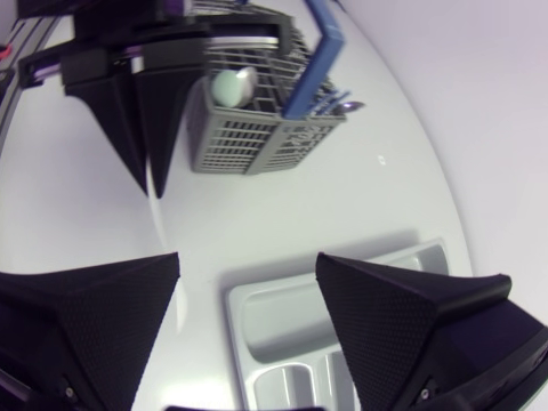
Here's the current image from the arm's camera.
The camera depth at the surface at (56, 122) is 23.4 cm.
For the surface at (196, 191) versus the surface at (430, 9), the deeper object is the surface at (430, 9).
The camera sees the surface at (228, 106) at a depth of 19.5 cm.
